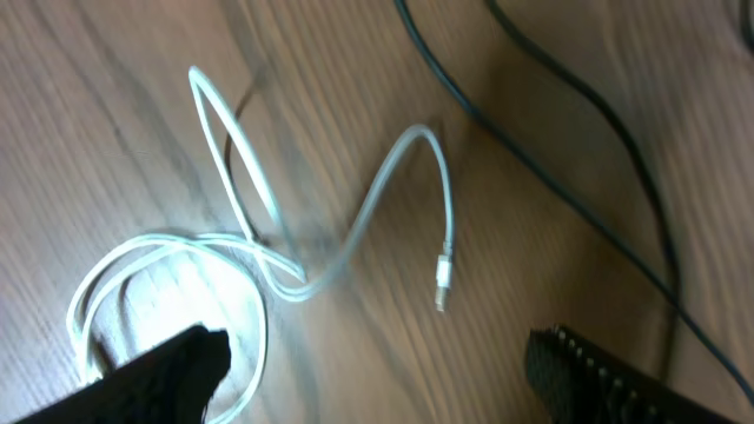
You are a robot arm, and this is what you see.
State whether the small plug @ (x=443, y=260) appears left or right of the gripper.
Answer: right
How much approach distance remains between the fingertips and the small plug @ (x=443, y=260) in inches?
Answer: 4.3 in
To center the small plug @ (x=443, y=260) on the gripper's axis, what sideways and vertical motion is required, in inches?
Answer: right: 1.4 in, down: 1.8 in
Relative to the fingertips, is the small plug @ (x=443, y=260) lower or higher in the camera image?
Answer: higher
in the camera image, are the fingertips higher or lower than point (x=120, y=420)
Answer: higher
